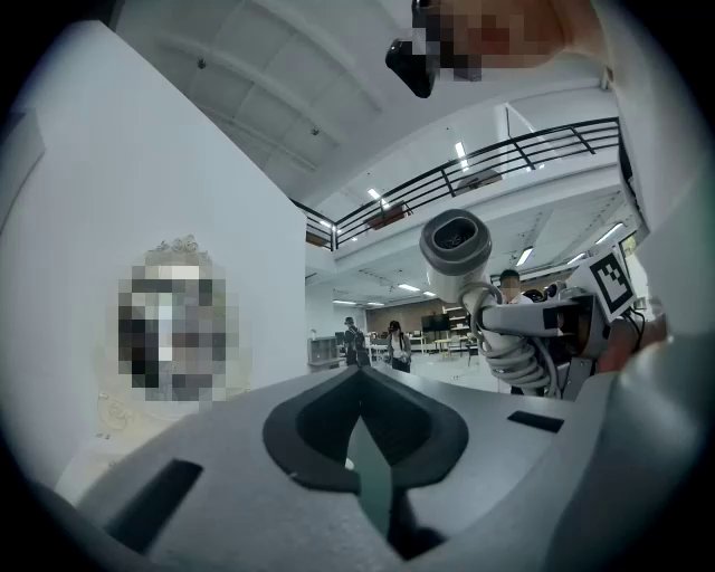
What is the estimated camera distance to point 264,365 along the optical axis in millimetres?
715

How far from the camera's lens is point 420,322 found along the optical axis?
19.491 ft

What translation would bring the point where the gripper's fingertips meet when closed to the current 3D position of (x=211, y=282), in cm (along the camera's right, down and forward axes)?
(-62.7, -7.0, 47.6)

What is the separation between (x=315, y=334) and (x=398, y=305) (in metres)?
3.223

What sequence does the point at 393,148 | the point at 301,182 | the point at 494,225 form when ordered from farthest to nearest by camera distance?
the point at 301,182 → the point at 393,148 → the point at 494,225

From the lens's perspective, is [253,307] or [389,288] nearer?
[253,307]

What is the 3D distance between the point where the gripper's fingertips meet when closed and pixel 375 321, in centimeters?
613.5

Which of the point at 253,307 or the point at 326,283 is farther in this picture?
the point at 326,283

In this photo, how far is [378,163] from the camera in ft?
13.266

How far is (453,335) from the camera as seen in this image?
18.107 feet

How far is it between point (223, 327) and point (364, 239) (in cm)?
278.2

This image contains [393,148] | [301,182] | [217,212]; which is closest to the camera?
[217,212]

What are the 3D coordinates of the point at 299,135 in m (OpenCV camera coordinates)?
(-1.442, -3.772, 3.276)

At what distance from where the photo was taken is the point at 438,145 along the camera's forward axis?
131.85 inches

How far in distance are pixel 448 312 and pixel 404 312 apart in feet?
5.357

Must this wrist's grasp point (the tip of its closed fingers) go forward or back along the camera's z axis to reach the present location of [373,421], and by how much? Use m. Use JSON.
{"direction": "back", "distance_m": 0.024}

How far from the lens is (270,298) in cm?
82.5

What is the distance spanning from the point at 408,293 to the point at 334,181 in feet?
13.654

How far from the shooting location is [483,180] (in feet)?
6.964

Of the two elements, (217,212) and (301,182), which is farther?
(301,182)

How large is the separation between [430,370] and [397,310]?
2447 millimetres

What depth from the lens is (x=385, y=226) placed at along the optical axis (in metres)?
2.829

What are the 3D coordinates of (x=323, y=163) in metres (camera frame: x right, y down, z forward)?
(-0.977, -3.513, 4.170)

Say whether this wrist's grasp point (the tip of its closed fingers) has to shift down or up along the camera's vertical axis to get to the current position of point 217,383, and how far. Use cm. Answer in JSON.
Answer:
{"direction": "down", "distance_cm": 33.7}

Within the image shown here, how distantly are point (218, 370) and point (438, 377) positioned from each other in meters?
4.471

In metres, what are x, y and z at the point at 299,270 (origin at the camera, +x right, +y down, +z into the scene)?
(-0.358, -0.093, 1.014)

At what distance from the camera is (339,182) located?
13.269 ft
